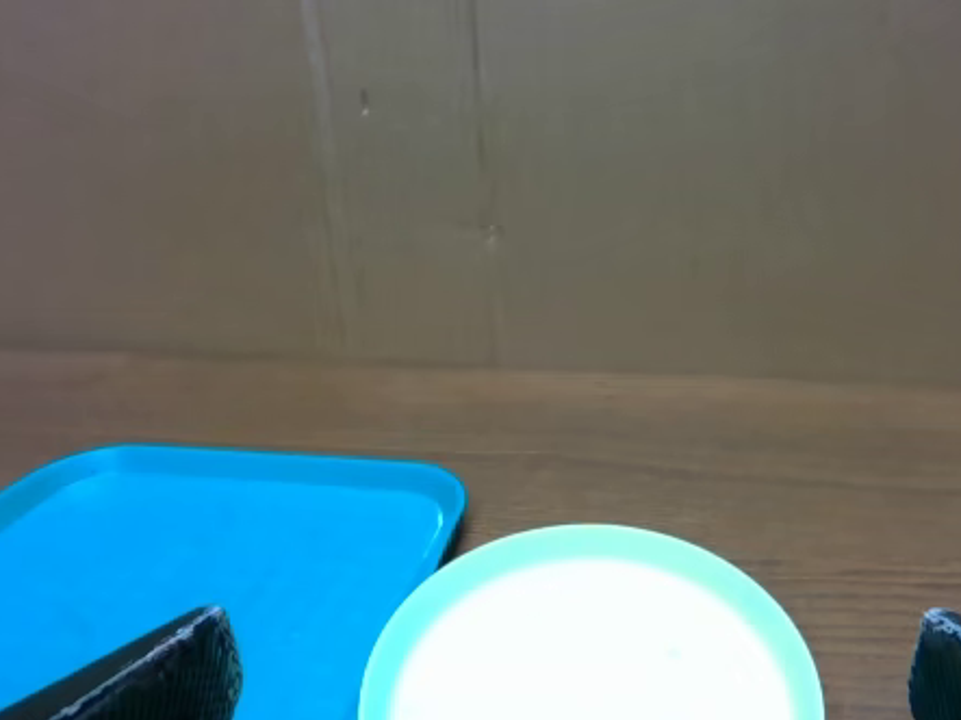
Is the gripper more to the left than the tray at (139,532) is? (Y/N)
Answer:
N
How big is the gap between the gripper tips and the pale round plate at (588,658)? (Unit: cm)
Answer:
24.1 centimetres from the fingertips.
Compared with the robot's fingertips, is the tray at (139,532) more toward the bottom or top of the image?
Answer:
The tray at (139,532) is nearer the top of the image than the robot's fingertips.
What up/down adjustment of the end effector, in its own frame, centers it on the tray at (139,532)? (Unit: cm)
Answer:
For the arm to point straight at the tray at (139,532), its up/down shift in the gripper's own frame is 18.8 centimetres down.
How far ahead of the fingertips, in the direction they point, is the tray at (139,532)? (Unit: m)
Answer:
About 0.280 metres.
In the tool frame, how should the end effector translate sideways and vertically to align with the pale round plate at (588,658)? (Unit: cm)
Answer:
Shift 0.7 centimetres to the right and 17.3 centimetres down.
